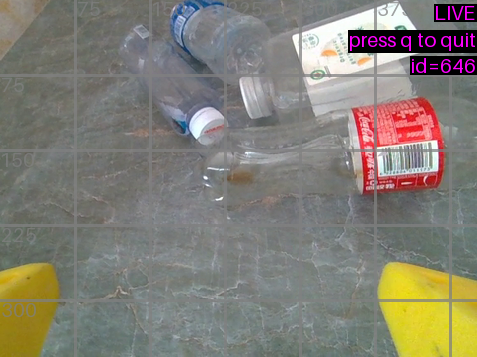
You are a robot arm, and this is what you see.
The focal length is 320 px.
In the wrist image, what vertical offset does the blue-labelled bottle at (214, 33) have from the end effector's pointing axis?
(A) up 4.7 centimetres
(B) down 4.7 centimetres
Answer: A
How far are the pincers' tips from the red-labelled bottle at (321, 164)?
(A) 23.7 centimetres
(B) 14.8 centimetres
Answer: B
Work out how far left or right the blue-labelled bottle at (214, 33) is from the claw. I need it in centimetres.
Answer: left 0.3 centimetres
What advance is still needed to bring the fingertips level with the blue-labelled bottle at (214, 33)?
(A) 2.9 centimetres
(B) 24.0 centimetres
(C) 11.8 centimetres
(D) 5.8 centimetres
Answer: B
